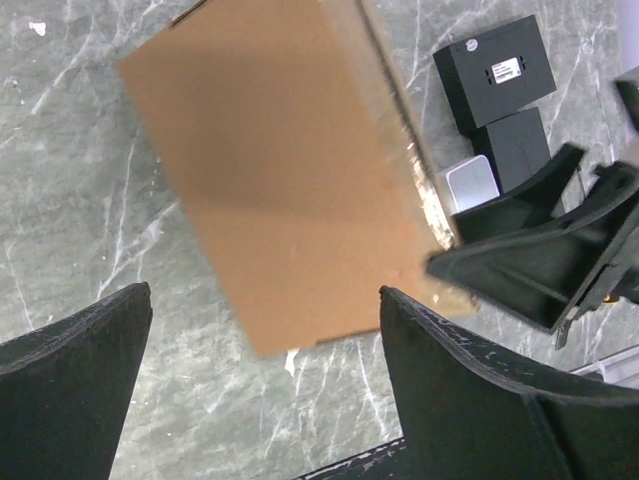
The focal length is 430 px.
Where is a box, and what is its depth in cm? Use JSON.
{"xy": [495, 72], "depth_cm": 50.6}
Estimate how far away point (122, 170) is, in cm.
36.5
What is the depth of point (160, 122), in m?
0.301
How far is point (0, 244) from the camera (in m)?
0.329
